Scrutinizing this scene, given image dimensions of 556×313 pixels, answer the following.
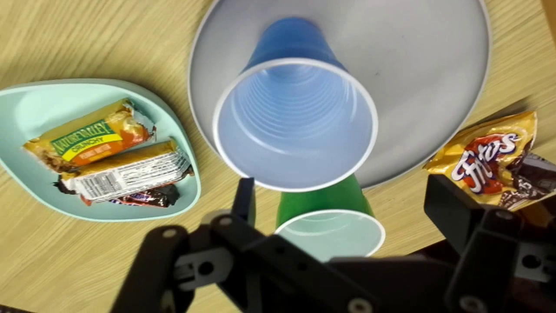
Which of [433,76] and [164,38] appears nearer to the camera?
[164,38]

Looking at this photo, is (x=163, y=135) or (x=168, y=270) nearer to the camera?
(x=168, y=270)

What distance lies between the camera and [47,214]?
41.7 cm

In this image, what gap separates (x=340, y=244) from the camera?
11.71 inches

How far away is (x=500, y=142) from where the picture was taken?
1.079 ft

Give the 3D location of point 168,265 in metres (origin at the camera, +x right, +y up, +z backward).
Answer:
(-0.032, -0.032, -0.091)

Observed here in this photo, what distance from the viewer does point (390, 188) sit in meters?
0.40

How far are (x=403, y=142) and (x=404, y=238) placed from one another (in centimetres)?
20.8

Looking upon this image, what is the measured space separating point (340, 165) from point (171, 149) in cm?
18.6

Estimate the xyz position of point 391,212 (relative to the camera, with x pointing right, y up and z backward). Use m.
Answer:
(0.153, -0.082, -0.439)

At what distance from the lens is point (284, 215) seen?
258mm

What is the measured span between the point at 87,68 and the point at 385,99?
273 millimetres

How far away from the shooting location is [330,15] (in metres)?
0.25

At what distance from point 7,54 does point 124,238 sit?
11.21 inches

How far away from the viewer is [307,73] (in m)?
0.27

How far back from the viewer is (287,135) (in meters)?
0.24

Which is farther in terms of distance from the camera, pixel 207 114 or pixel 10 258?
pixel 10 258
